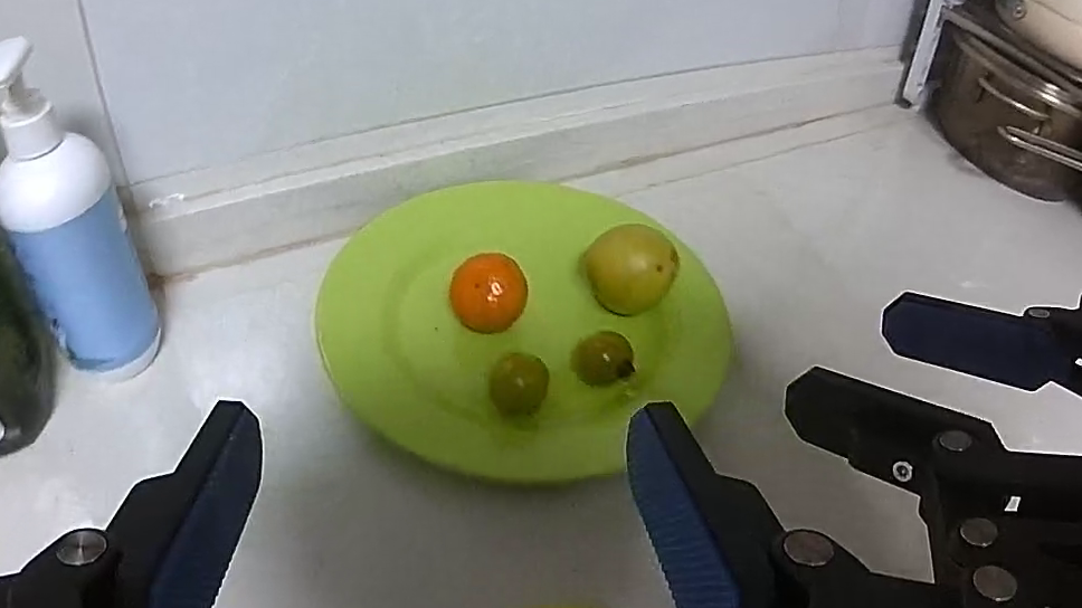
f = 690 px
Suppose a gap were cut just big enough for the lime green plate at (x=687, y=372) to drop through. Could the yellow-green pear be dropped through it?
Yes
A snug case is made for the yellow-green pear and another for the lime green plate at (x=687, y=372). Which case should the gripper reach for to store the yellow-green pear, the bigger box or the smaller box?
The smaller box
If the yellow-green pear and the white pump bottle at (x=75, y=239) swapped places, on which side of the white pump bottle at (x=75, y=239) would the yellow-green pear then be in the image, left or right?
Left
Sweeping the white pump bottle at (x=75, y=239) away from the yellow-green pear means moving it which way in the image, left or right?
Left
